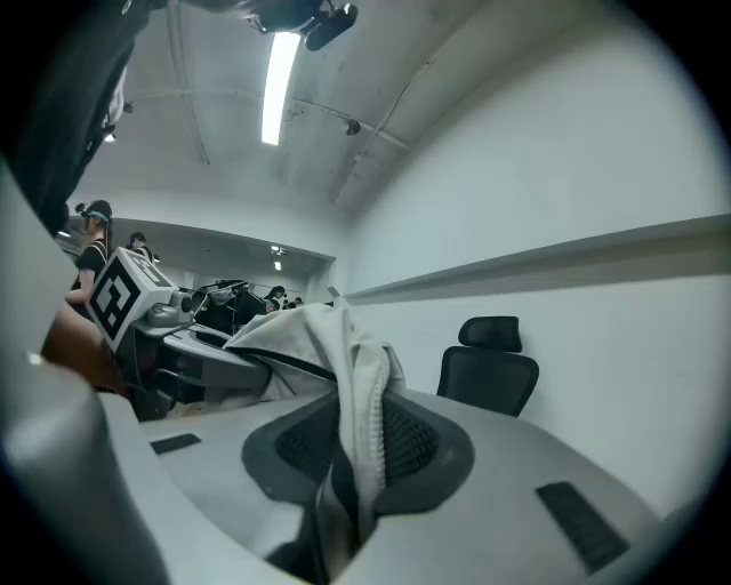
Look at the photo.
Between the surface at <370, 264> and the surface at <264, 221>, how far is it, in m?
1.842 meters

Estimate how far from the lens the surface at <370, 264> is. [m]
1.972 meters

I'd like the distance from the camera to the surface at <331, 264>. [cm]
287.4 centimeters

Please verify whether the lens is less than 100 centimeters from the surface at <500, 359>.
yes

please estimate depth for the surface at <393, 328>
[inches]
64.0 inches

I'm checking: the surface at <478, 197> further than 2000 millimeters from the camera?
no

